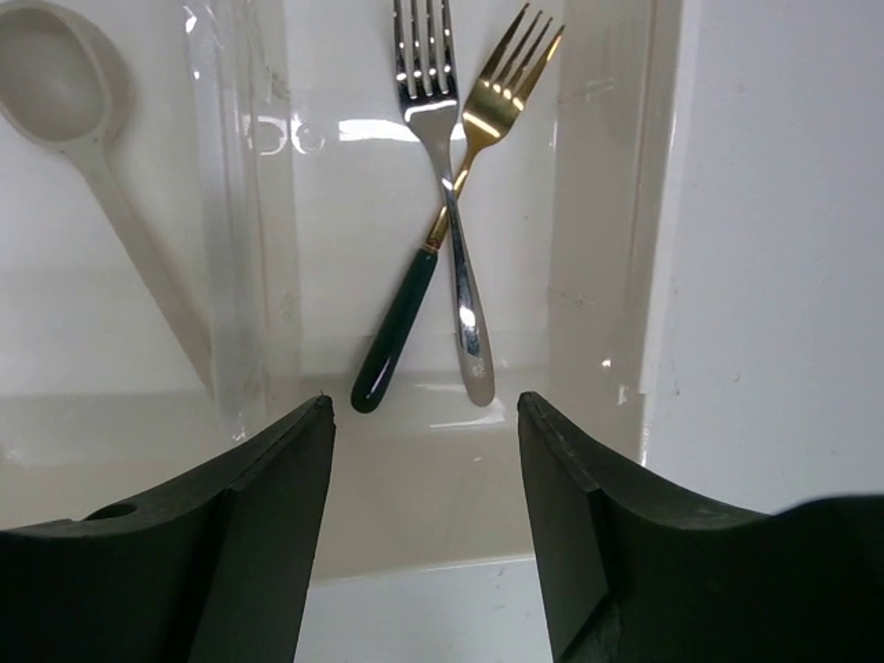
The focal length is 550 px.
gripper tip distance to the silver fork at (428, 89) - 15 centimetres
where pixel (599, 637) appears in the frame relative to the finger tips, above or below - below
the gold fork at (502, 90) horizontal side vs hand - right
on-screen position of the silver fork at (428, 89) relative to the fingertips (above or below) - above
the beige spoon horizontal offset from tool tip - left 14 centimetres
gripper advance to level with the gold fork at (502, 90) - 15 centimetres
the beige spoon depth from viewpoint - 21 centimetres
